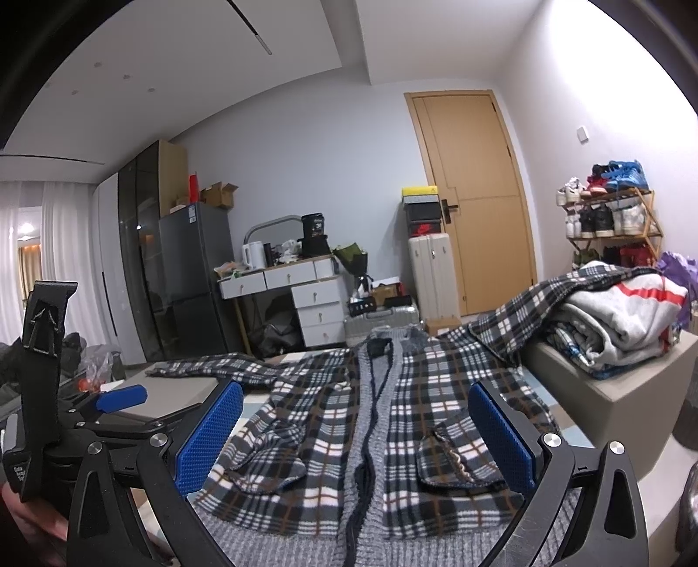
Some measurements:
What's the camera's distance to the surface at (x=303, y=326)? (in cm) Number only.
195

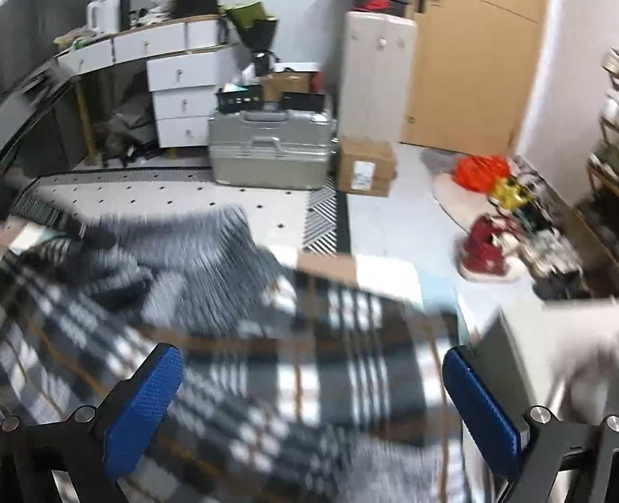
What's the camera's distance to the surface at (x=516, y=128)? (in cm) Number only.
152

